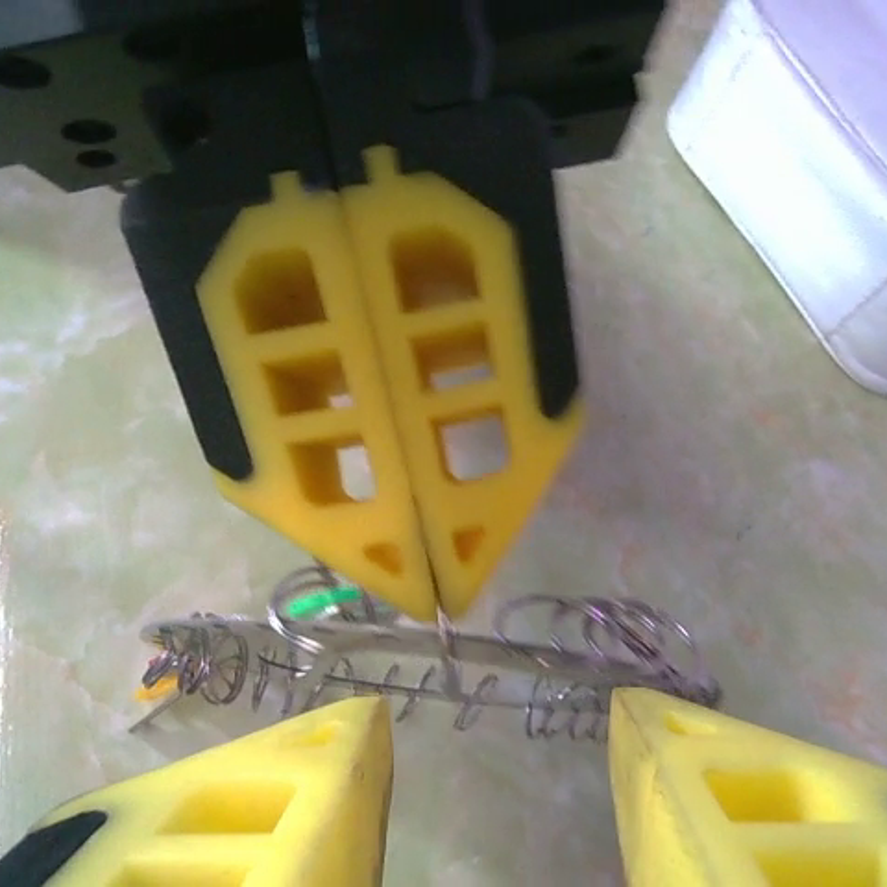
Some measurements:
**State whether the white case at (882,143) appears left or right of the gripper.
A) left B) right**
B)

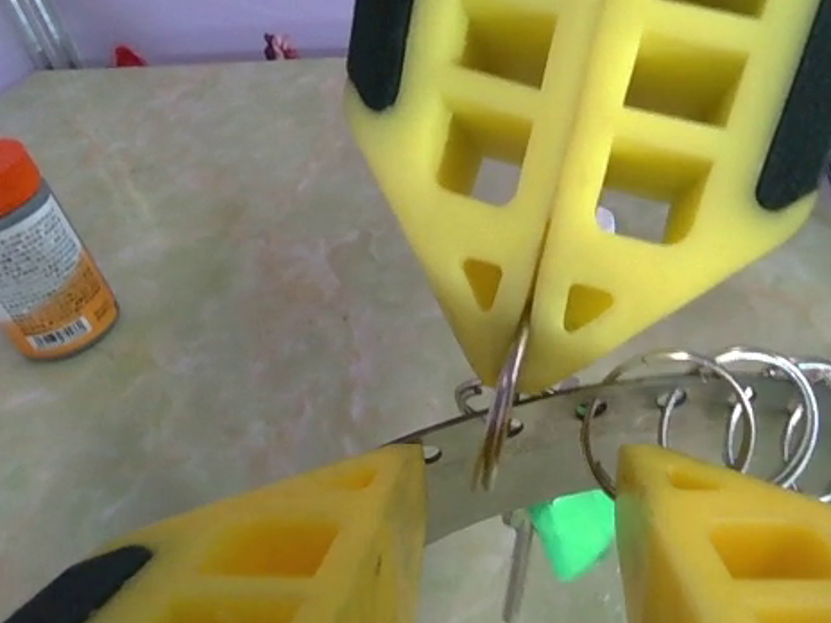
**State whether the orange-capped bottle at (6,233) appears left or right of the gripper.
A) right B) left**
B)

